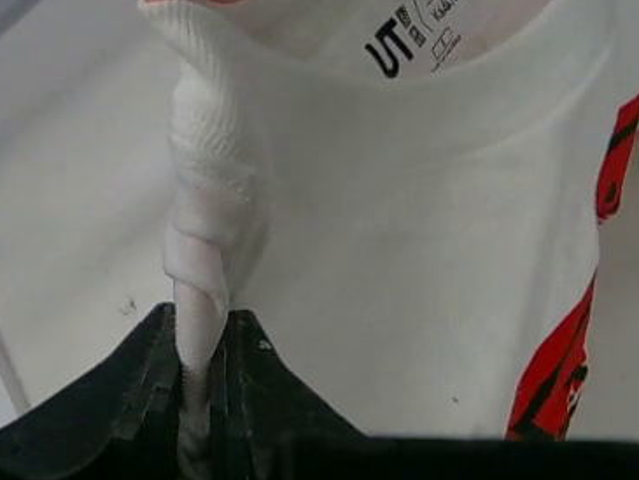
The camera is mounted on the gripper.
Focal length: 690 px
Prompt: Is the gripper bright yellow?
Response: No, it's black.

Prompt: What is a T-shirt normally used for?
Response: It is worn to cover the upper body.

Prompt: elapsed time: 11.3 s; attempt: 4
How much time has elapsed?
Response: 11.3 seconds

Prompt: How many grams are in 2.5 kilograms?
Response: There are 2,500 grams in 2.5 kilograms.

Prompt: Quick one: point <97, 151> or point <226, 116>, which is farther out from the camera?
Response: Point <97, 151>.

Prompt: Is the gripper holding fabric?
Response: Yes, white fabric is pinched between its jaws.

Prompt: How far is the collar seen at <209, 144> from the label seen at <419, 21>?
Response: Around 0.096 meters.

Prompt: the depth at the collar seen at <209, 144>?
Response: Around 0.114 meters.

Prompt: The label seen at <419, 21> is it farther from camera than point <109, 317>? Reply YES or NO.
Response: NO.

